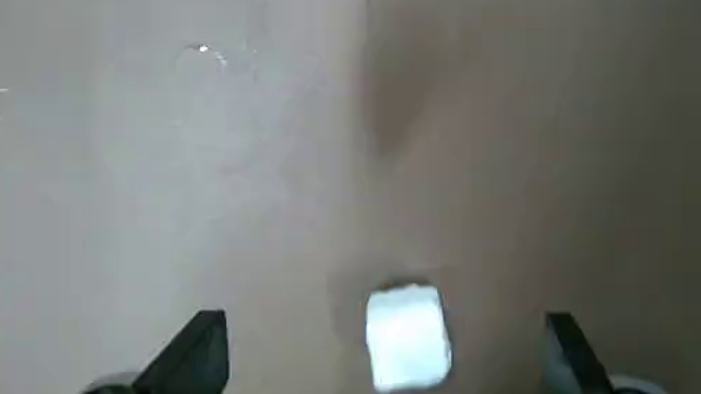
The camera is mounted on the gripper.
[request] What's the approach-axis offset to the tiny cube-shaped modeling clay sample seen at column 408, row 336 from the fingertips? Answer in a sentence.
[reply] Ignoring sideways offset, the tiny cube-shaped modeling clay sample seen at column 408, row 336 is ahead of the fingertips along the approach axis by 70 millimeters.
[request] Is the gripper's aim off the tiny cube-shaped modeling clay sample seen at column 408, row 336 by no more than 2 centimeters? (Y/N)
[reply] N
